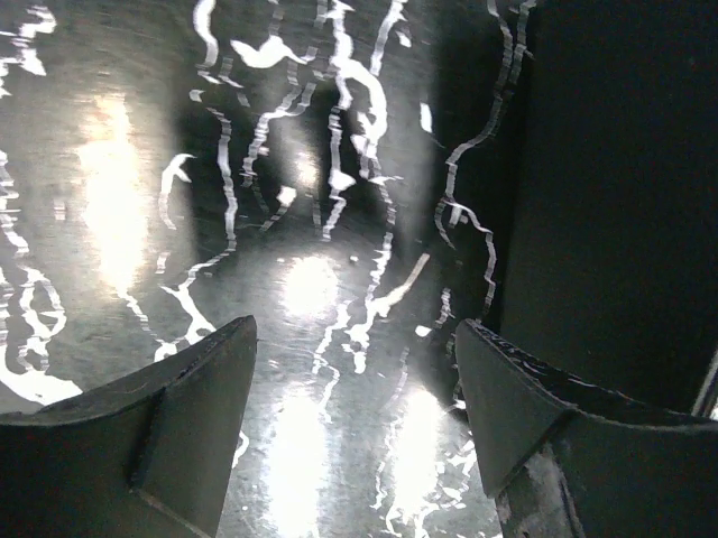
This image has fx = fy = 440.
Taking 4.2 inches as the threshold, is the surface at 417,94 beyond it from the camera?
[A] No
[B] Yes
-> B
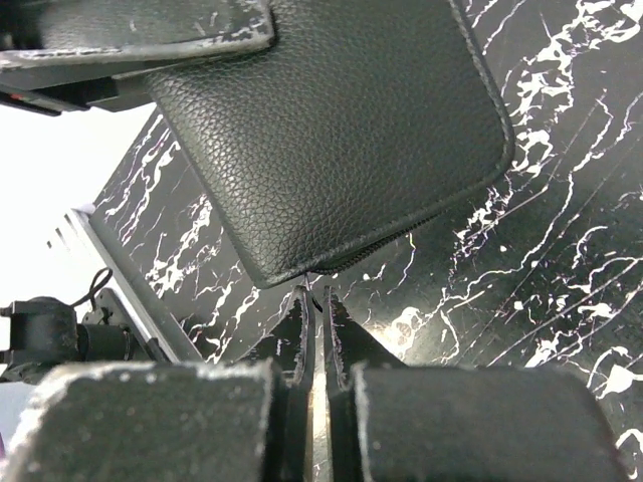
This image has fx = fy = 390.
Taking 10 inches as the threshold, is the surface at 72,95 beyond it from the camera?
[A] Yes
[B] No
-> B
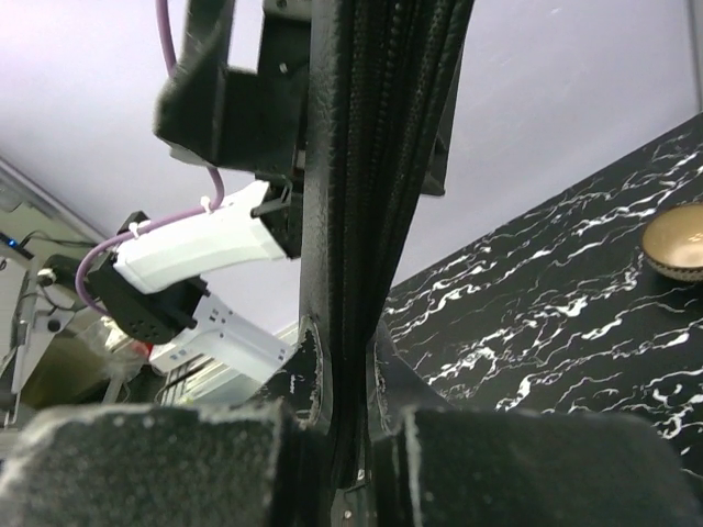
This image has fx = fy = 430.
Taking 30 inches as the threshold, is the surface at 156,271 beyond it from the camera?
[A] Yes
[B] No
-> B
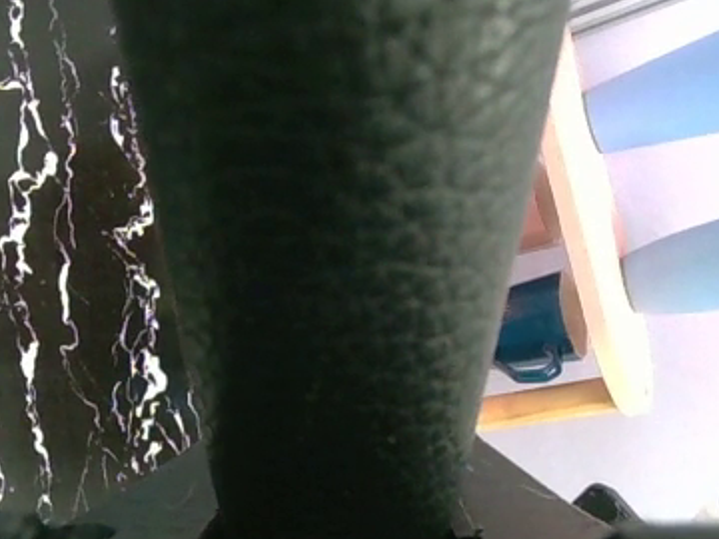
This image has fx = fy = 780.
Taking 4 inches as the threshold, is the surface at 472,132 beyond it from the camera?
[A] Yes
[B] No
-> B
